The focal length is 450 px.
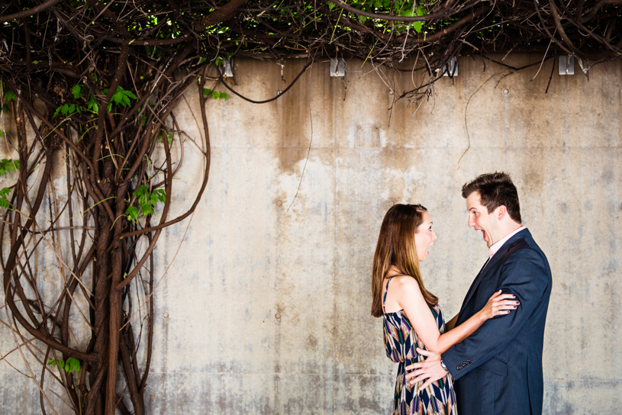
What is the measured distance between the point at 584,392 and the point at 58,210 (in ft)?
12.9

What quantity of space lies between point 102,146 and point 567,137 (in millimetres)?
3263

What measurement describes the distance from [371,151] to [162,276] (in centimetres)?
177

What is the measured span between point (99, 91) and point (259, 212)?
4.38 feet

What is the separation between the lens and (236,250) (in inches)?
128

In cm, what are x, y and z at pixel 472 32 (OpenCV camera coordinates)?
(107, -116, 297)

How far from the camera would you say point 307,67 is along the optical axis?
126 inches

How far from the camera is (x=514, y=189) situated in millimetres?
2137

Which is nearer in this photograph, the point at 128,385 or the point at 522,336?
the point at 522,336

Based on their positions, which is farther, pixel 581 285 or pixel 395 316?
pixel 581 285

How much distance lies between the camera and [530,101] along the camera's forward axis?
10.6ft

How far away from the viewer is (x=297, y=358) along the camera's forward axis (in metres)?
3.21

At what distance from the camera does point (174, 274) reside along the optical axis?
3.25m

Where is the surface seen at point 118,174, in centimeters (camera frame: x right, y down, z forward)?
(-132, -23, 303)

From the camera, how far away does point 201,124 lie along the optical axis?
129 inches

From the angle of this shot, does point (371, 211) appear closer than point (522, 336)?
No

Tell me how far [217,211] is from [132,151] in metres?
0.72

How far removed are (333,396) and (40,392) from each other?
207 centimetres

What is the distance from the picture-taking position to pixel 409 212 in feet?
6.86

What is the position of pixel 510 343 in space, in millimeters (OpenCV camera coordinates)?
(867, 593, 1977)

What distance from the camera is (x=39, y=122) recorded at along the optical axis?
3.20 m
